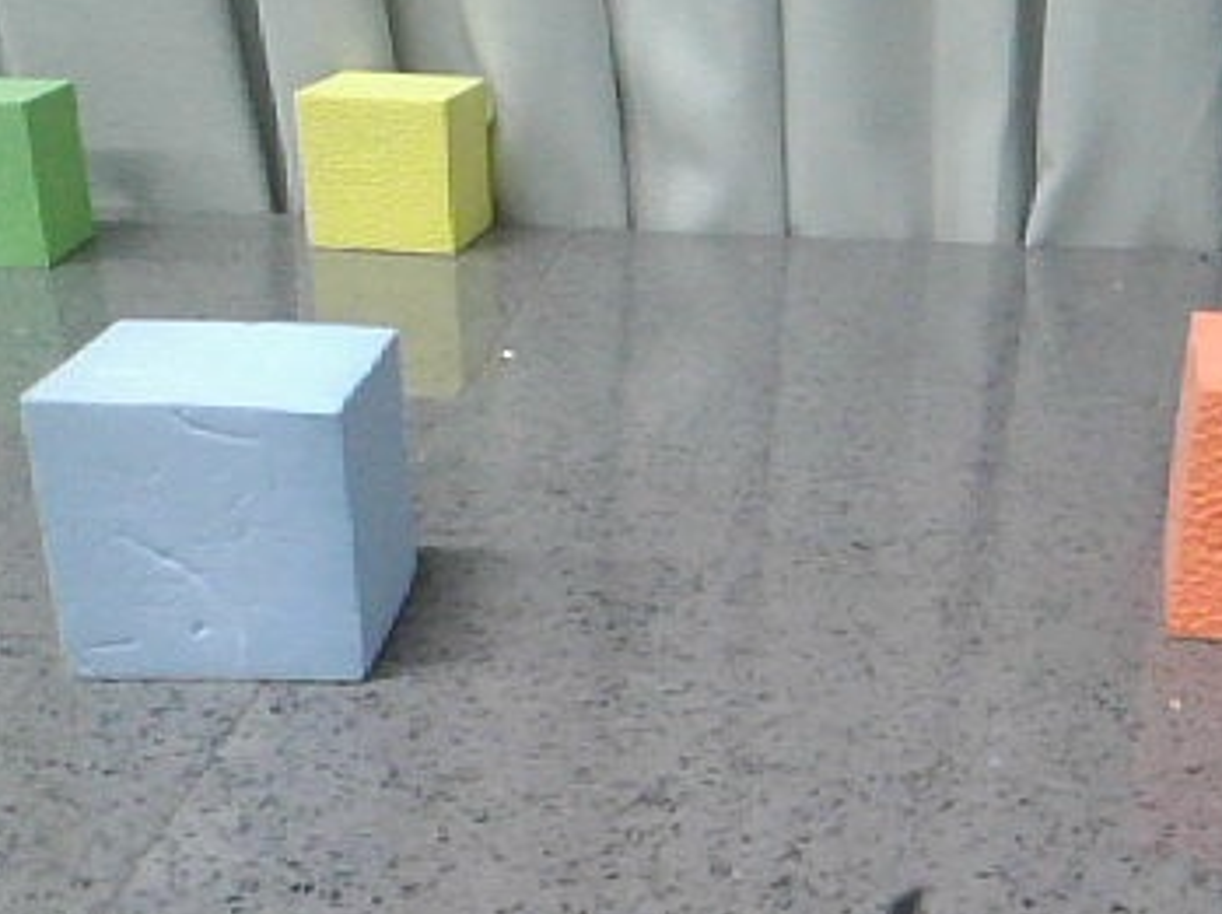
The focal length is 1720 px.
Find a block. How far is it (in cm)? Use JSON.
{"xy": [225, 502], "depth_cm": 34.0}
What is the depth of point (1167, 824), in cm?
31.6
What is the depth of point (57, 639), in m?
0.37
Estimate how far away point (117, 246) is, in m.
0.68
